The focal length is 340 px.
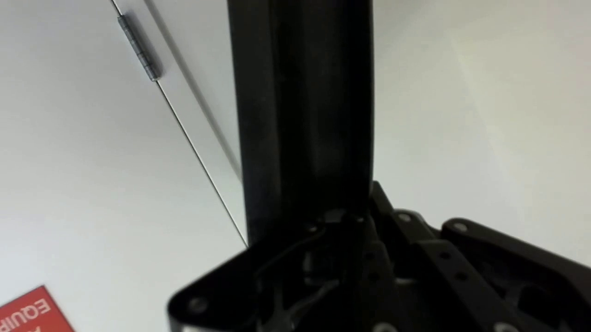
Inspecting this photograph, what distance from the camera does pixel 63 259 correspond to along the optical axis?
63.0 cm

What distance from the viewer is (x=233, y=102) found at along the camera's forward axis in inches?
25.48

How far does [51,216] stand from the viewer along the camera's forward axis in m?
0.621

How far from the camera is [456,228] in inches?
4.69

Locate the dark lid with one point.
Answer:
[302,115]

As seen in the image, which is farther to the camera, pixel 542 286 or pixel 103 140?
pixel 103 140

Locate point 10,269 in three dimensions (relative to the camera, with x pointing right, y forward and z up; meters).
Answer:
(-0.524, 0.618, -0.186)

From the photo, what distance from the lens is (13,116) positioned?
23.66 inches

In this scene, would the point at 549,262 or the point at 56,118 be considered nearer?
the point at 549,262

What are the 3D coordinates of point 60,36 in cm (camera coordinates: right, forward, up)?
(-42.7, 61.0, 23.7)

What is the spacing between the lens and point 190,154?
2.115ft

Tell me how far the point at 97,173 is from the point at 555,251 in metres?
0.955

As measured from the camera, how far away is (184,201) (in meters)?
0.650

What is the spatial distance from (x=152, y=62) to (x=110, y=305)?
1.536 feet

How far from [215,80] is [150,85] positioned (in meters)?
0.119

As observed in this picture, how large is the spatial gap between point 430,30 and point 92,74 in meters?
0.654

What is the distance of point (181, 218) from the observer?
653mm

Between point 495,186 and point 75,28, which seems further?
point 495,186
